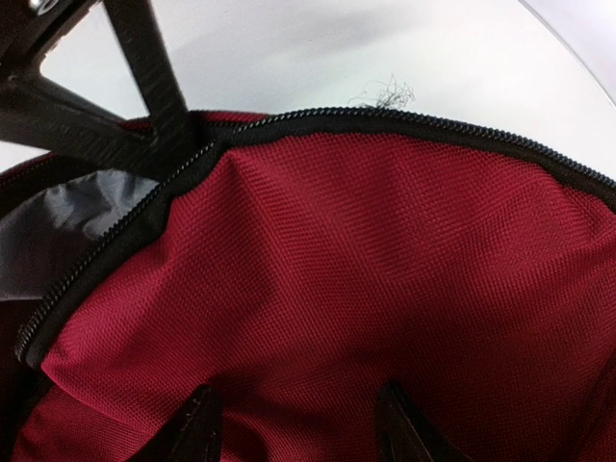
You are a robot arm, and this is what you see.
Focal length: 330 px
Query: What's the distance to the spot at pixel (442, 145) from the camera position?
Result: 101 millimetres
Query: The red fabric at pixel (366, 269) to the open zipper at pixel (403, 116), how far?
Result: 51 millimetres
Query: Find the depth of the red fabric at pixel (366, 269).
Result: 101 millimetres
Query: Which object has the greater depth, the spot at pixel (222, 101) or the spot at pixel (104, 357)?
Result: The spot at pixel (222, 101)
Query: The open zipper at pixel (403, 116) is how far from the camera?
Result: 100 millimetres
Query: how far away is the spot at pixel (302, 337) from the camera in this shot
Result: 102 millimetres
